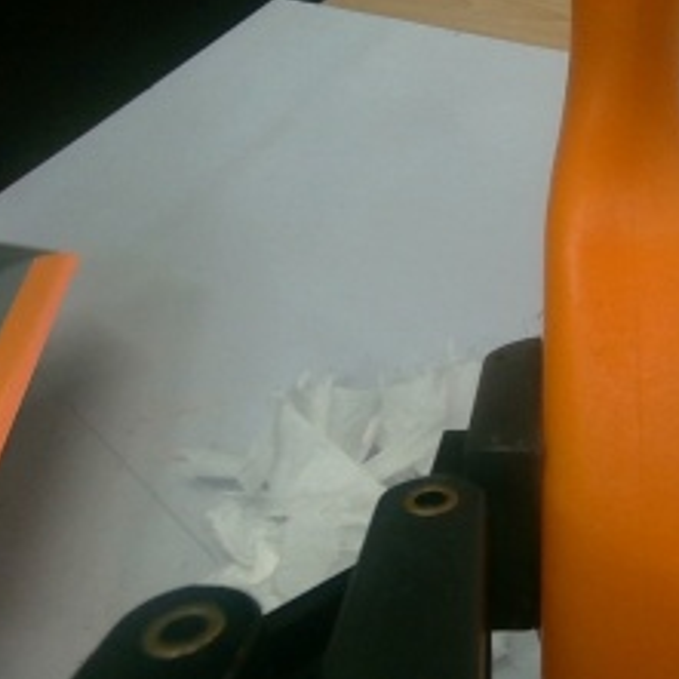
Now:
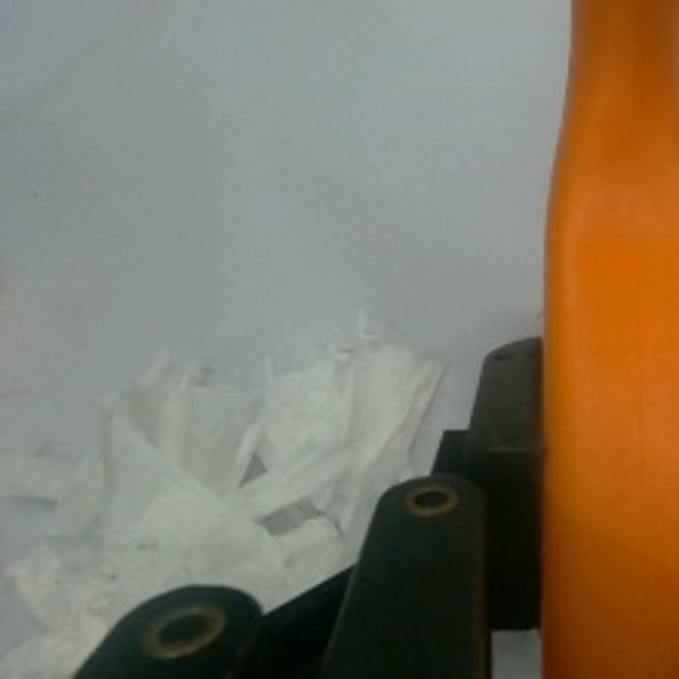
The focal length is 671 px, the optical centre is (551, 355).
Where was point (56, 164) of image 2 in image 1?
[214, 248]
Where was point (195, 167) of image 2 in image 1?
[319, 246]
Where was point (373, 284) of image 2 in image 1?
[456, 323]
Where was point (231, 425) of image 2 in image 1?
[360, 416]
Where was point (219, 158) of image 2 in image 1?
[337, 238]
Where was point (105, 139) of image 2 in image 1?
[250, 229]
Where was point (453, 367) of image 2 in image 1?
hidden
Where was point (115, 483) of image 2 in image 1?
[281, 454]
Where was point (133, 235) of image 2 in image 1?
[274, 296]
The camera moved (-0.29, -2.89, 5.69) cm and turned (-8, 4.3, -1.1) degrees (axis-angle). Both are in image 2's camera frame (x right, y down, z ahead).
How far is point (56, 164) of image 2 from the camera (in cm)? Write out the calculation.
In image 1: (214, 248)
Lens distortion: small
Corrected for the turn = (214, 248) rotated by (8, -4.3, 1.1) degrees = (138, 135)
Disparity in x = 138 - 56 = 82 px
Pixels from centre = 138 - 551 = -413 px
Depth = (focal length * move right - pixels from centre * move ahead) / disparity = (671 * (-0.29) - (-413) * 5.69) / 82 = (-194.59 - (-2349.97)) / 82 = 2155.38 / 82 = 26.3 cm
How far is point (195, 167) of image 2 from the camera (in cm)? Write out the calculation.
In image 1: (319, 246)
Lens distortion: small
Corrected for the turn = (319, 246) rotated by (8, -4.3, 1.1) degrees = (255, 137)
Disparity in x = 255 - 195 = 60 px
Pixels from centre = 255 - 551 = -296 px
Depth = (focal length * move right - pixels from centre * move ahead) / disparity = (671 * (-0.29) - (-296) * 5.69) / 60 = (-194.59 - (-1684.24)) / 60 = 1489.65 / 60 = 24.8 cm
